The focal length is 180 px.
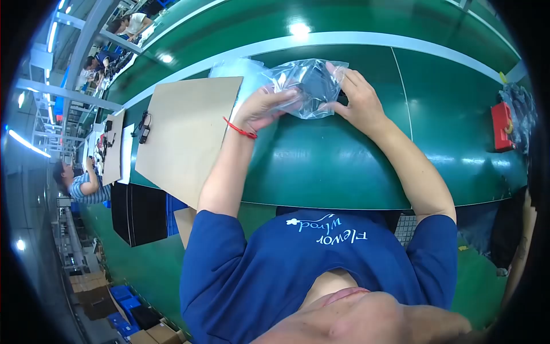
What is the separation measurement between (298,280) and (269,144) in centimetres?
29.2

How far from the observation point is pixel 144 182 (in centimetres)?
57.0

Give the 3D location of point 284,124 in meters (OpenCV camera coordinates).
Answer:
(0.022, -0.098, 0.392)

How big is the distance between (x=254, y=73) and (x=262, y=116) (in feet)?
0.597

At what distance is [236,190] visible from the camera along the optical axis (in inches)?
13.34

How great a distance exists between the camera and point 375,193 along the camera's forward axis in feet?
1.025

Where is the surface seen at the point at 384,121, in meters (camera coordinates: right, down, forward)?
(0.191, -0.079, 0.255)

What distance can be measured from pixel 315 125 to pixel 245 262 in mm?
300

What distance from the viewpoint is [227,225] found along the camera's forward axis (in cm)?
28.4

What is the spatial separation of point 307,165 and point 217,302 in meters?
0.296

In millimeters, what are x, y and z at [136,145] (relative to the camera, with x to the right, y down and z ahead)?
(-630, -99, 615)

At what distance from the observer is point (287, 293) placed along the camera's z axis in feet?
0.523

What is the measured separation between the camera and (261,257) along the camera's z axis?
21.4 cm

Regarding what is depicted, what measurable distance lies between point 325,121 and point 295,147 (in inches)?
3.50

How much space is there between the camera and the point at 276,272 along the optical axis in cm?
19.0

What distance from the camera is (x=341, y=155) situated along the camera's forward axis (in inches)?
13.43

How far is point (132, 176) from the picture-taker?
621 mm
